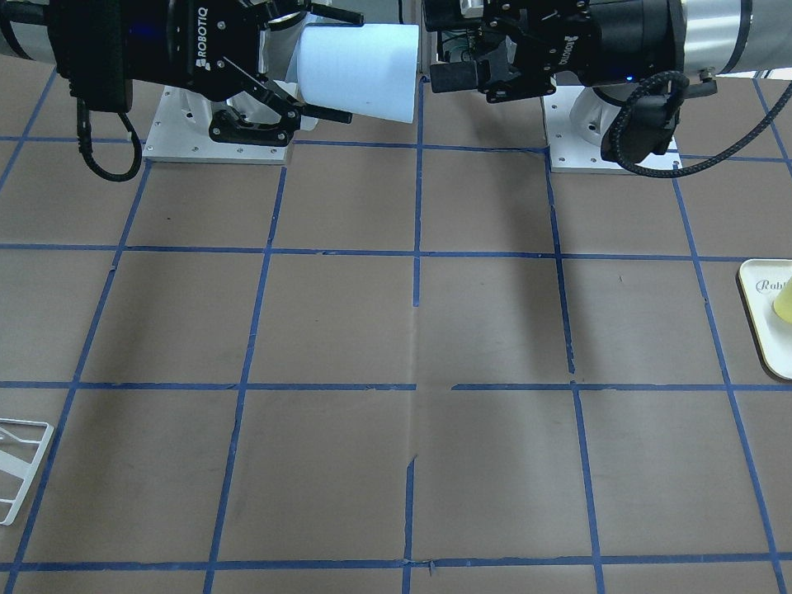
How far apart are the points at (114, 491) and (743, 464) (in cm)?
86.3
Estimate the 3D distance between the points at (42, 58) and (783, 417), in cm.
96.1
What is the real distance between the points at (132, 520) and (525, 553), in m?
0.512
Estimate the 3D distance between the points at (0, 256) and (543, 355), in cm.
88.9
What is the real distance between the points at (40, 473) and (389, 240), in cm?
59.4
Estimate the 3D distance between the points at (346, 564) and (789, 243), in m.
0.893
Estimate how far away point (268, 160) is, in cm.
105.1
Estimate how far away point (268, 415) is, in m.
0.824
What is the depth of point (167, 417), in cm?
81.2
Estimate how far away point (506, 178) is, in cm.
105.7
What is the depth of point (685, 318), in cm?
93.6
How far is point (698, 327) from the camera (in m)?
0.922
